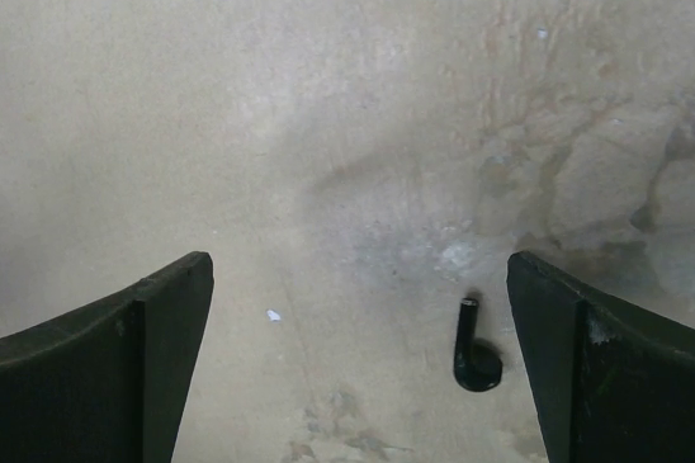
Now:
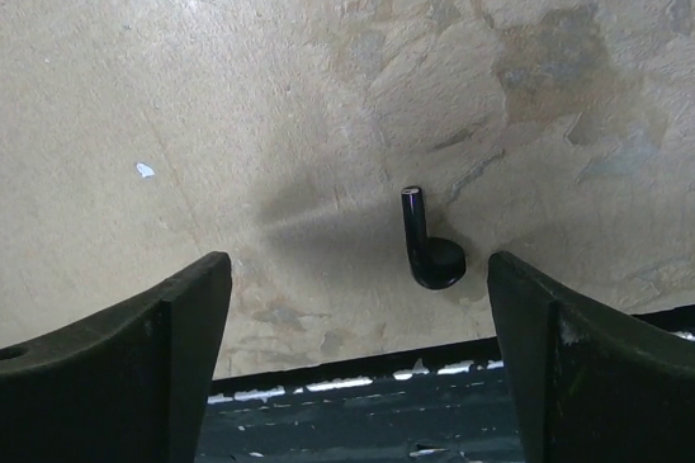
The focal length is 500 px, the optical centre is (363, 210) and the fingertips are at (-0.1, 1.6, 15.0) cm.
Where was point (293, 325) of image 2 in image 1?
[379, 454]
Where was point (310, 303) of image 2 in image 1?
[395, 438]
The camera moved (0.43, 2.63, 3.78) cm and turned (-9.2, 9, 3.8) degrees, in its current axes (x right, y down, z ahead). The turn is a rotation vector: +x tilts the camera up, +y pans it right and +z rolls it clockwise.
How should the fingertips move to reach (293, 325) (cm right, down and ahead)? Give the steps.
In image 1: (379, 454)
Lens distortion: small
Without the rotation = (379, 454) rotated by (9.2, -9, -3.8) degrees = (314, 363)
Shift in y = 363 - 325 = 38 px
Pixels from centre = 363 - 210 = 153 px
Depth = (focal length * move down - pixels from centre * move ahead) / shift = (500 * 2.63 - 153 * 3.78) / 38 = (1315 - 578.34) / 38 = 736.66 / 38 = 19.4 cm
Right of the camera = (x - centre x) * depth / focal length = (293 - 363) * 19.4 / 500 = -2.7 cm
Down from the camera = (y - centre y) * depth / focal length = (325 - 210) * 19.4 / 500 = 4.5 cm
Offset = (right, down, depth) - fingertips = (-2.7, 4.5, 19.4) - (-0.1, 1.6, 15.0) = (-2.6, 2.9, 4.4) cm
Between the fingers? no
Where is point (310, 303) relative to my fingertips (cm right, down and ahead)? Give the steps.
In image 1: (395, 438)
Lens distortion: small
Without the rotation = (395, 438) rotated by (9.2, -9, -3.8) degrees = (328, 347)
Shift in y = 347 - 303 = 44 px
Pixels from centre = 347 - 210 = 137 px
Depth = (focal length * move down - pixels from centre * move ahead) / shift = (500 * 2.63 - 137 * 3.78) / 44 = (1315 - 517.86) / 44 = 797.14 / 44 = 18.1 cm
Right of the camera = (x - centre x) * depth / focal length = (310 - 363) * 18.1 / 500 = -1.9 cm
Down from the camera = (y - centre y) * depth / focal length = (303 - 210) * 18.1 / 500 = 3.4 cm
Offset = (right, down, depth) - fingertips = (-1.9, 3.4, 18.1) - (-0.1, 1.6, 15.0) = (-1.8, 1.8, 3.1) cm
Between the fingers? no
